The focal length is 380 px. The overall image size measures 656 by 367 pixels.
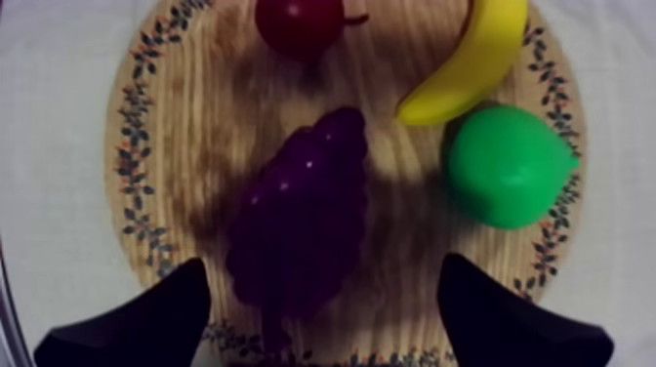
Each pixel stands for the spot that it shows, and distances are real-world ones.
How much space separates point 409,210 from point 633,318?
0.227m

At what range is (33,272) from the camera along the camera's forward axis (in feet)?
0.678

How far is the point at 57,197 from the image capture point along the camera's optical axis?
0.668ft

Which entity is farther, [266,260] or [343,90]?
[343,90]

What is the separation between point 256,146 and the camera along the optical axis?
207 mm

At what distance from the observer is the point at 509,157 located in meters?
0.161

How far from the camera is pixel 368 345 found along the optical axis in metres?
0.212

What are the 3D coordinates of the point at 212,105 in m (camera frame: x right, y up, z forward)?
(-0.071, 0.044, 0.203)

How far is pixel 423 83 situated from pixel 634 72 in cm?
18.1

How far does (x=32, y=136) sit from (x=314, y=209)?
0.210 meters

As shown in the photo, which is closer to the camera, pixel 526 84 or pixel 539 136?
pixel 539 136

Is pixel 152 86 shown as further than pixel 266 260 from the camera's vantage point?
Yes

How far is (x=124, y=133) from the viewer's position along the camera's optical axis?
0.639 feet

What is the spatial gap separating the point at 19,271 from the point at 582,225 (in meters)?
0.410

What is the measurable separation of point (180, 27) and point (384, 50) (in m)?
0.120

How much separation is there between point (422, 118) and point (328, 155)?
0.057 m

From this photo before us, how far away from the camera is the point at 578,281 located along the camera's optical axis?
0.737ft

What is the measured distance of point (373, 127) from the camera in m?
0.210

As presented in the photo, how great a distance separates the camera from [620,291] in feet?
0.748

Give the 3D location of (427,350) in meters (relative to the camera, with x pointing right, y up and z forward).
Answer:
(0.054, -0.102, 0.212)

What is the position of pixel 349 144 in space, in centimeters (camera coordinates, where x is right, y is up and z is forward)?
(0.5, 1.9, 17.8)
